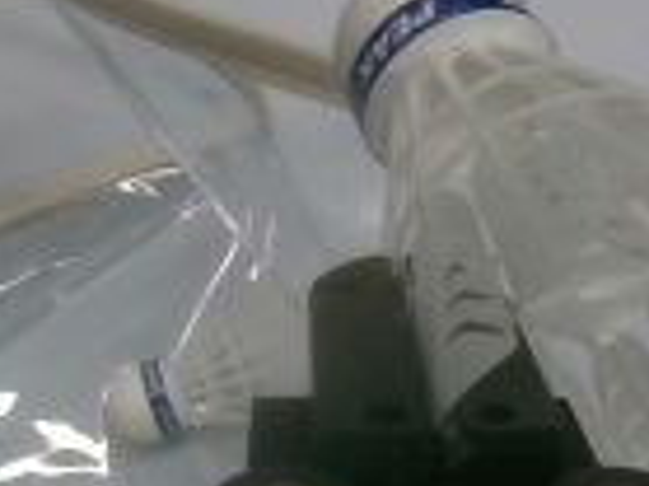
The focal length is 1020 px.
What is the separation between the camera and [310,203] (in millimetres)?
385

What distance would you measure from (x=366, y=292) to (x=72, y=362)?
255 millimetres

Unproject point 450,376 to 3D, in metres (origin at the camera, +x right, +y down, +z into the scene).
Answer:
(0.011, 0.012, 0.090)

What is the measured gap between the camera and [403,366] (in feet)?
0.298

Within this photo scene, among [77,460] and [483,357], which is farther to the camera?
[77,460]

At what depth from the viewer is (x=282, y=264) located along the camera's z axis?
0.373m

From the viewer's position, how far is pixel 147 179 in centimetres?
37.2

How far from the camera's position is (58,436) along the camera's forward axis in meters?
0.335

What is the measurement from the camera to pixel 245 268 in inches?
14.56

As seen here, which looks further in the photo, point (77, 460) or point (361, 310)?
point (77, 460)

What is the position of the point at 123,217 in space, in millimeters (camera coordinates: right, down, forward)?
(-73, -9, 366)

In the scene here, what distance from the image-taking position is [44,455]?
332 millimetres

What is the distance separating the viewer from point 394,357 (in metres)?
0.092

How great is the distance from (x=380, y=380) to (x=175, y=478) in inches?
10.45

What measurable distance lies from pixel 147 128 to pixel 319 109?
0.068 meters

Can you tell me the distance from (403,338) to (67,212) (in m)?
0.283
